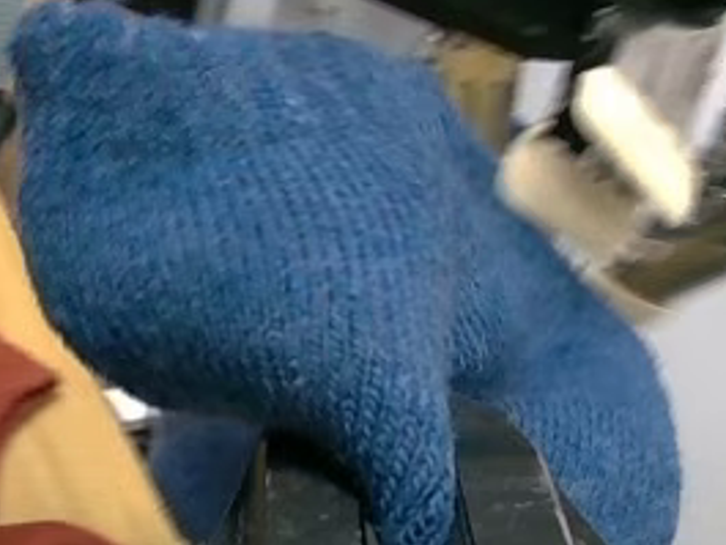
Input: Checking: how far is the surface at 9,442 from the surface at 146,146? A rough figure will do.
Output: Straight line: 0.29 m.
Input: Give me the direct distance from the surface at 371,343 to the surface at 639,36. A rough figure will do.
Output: Best guess: 0.08 m.
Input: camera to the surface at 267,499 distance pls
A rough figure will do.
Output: 0.08 m or so.
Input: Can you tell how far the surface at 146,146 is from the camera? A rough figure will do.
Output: I'd say 0.10 m.
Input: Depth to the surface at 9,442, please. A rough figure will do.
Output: The camera is 0.36 m from the surface at 9,442.
